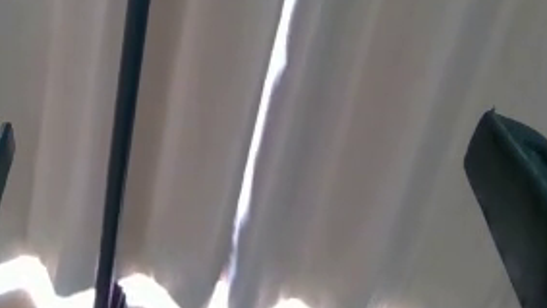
Which one's nearer, point (145, 215) or point (288, 49)? Use a full sentence.
=> Of point (288, 49) and point (145, 215), the one nearer the lens is point (288, 49).
Give an estimate of the distance between point (288, 49) and point (176, 212). Use a full sentence.
=> Point (288, 49) and point (176, 212) sit about 32.3 cm from each other.
Could you check if point (161, 235) is closer to the camera than 160 cm?
=> Yes
